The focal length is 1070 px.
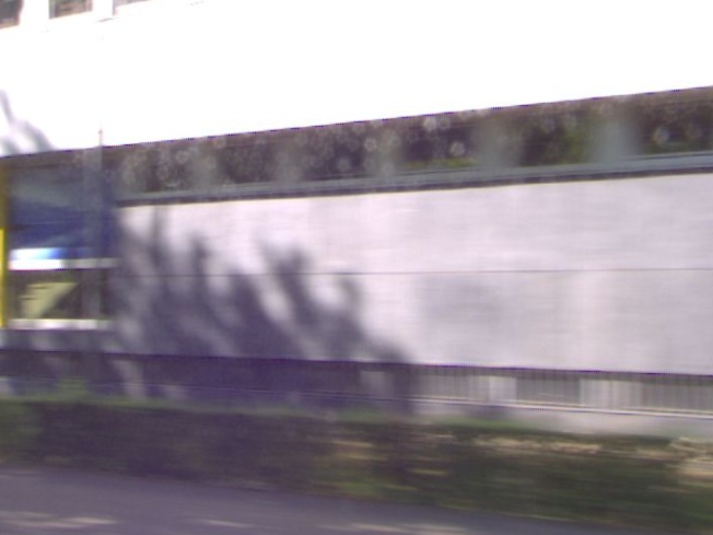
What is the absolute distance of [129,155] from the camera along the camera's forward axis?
16.6m

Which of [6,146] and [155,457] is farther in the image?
[6,146]

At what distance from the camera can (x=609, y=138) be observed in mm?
13107

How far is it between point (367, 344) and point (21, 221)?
7.17m

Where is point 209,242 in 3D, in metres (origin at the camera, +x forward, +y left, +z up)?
(15.72, 2.18, 0.36)

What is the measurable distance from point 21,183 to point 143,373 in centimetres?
415

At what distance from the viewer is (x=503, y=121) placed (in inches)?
541

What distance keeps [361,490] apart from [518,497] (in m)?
2.32

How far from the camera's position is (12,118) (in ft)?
55.9

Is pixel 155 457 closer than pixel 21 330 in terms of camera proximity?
Yes

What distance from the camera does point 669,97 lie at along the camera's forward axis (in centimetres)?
1254

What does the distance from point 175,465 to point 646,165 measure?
658 cm

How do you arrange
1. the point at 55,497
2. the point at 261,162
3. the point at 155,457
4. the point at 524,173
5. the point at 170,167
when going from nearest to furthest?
1. the point at 55,497
2. the point at 155,457
3. the point at 524,173
4. the point at 261,162
5. the point at 170,167

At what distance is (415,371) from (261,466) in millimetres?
5212

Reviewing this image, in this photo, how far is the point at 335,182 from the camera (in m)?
14.8

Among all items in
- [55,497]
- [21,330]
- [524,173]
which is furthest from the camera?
[21,330]

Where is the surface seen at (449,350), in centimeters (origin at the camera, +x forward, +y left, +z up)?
(1389, -116, -103)

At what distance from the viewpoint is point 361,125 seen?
47.3 feet

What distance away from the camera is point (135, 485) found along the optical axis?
9180 millimetres

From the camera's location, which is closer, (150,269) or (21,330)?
(150,269)

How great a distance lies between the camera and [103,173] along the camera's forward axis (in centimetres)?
1719

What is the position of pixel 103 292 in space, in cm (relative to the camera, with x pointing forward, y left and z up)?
(1853, 447, -43)

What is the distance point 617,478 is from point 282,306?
26.0ft
